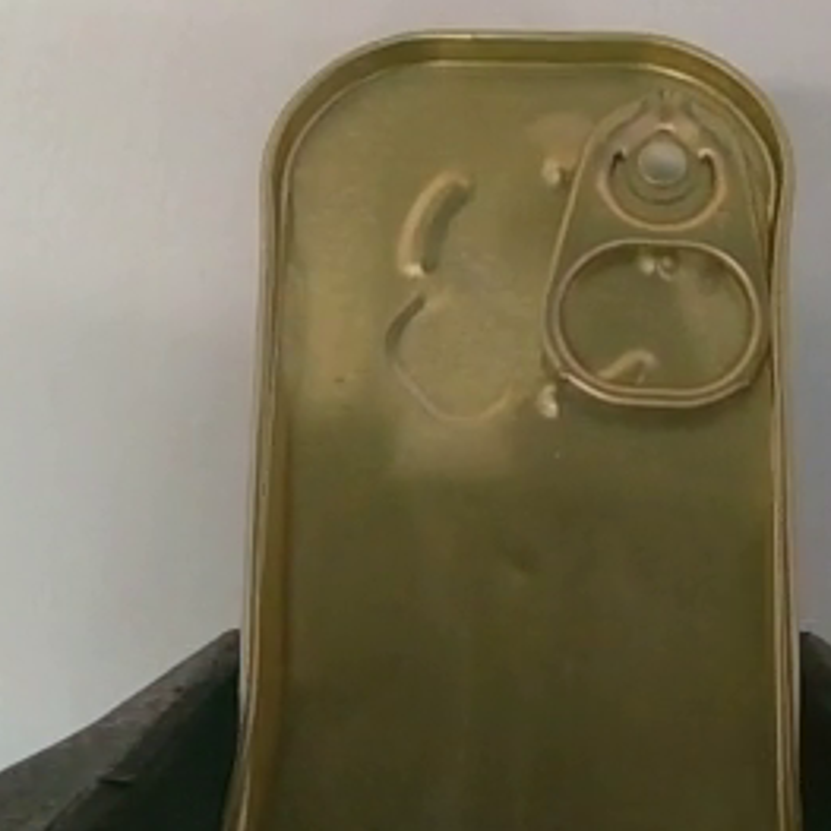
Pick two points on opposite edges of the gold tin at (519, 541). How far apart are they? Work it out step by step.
Physical size ≈ 5.2 cm
Edge pixels: (254, 541), (788, 541)
Apparent size = 788 − 254 = 534 px
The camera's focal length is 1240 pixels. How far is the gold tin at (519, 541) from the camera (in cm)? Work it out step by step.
Distance = focal length × physical size ÷ apparent size = 1240 × 5.2 ÷ 534 = 12.1 cm
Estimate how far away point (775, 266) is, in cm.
12.5
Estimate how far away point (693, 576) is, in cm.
12.0
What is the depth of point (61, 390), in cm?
17.9
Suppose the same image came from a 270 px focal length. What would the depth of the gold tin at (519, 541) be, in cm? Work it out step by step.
Distance = focal length × physical size ÷ apparent size = 270 × 5.2 ÷ 534 = 2.6 cm
